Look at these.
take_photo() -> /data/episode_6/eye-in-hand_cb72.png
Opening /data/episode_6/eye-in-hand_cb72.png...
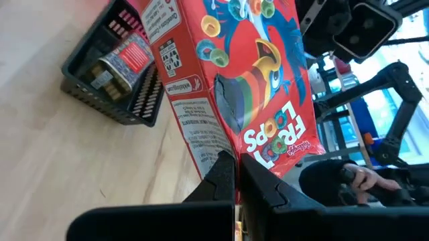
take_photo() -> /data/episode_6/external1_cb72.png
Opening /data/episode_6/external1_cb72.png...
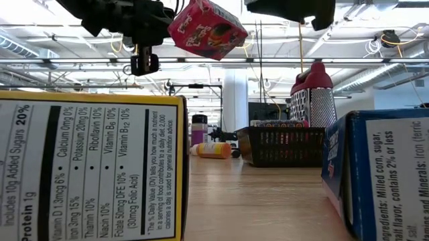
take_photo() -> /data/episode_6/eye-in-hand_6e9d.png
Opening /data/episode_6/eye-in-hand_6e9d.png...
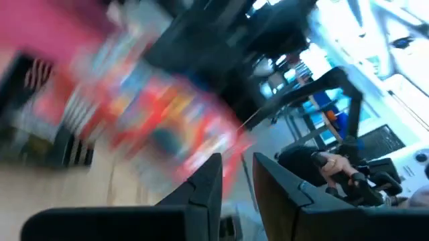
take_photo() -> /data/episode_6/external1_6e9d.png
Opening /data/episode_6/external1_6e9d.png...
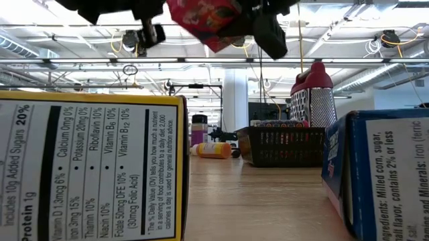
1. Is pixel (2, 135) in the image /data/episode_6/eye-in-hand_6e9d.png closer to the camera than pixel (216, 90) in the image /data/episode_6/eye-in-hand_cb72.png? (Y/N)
N
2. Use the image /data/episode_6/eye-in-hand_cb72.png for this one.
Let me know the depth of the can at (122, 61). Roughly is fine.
239 mm
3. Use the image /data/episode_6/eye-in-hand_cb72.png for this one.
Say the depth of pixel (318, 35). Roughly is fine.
244 mm
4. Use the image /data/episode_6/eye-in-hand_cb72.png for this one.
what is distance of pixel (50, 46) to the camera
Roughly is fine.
246 mm
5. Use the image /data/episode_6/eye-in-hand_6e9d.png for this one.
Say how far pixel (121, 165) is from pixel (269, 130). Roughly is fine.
3944 mm
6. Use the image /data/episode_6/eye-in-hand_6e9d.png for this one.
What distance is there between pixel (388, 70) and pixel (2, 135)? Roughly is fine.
4991 mm
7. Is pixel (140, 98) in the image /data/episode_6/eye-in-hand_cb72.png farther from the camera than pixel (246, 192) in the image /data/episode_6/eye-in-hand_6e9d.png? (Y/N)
N
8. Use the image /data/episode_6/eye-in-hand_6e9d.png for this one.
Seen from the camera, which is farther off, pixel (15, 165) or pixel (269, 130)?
pixel (269, 130)
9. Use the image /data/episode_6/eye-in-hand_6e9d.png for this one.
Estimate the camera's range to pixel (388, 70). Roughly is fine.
3842 mm
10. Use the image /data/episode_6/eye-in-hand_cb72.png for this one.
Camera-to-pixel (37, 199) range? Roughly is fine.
199 mm
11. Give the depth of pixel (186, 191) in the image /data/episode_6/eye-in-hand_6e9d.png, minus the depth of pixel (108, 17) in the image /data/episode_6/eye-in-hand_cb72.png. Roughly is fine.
-224 mm
